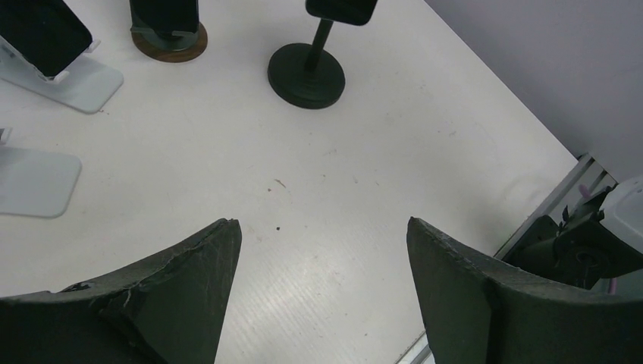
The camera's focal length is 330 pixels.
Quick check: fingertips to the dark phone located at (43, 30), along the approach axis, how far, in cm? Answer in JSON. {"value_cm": 22.3}
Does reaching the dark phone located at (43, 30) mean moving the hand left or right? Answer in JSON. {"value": "left"}
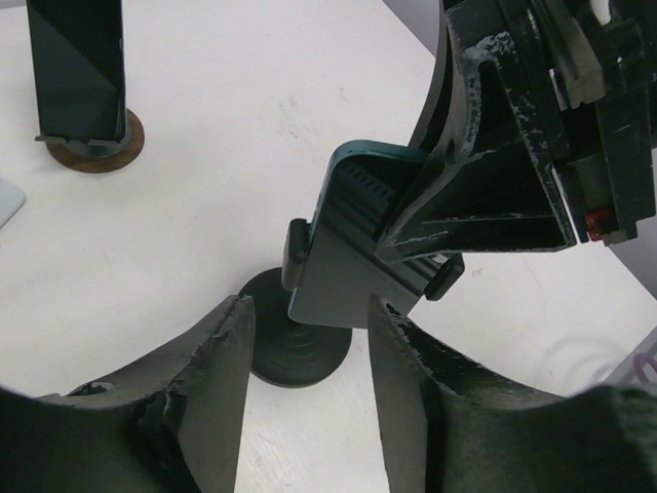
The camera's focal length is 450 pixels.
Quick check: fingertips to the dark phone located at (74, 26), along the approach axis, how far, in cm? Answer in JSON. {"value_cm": 28.8}
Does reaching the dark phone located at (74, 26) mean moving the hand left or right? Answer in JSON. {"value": "left"}
